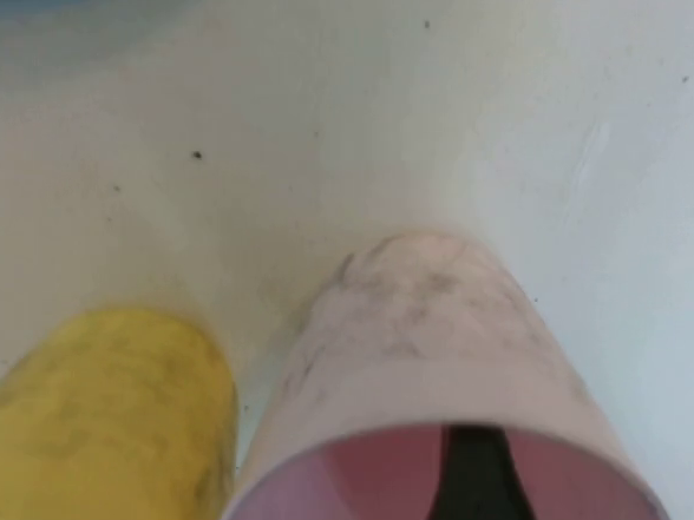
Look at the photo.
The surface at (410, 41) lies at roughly one hundred sixty-one millimetres from the camera.
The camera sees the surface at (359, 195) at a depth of one hundred eighty-one millimetres.
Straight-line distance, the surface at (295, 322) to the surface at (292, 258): nineteen millimetres.
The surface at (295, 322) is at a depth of one hundred ninety-seven millimetres.
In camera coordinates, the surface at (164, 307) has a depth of one hundred ninety-eight millimetres.
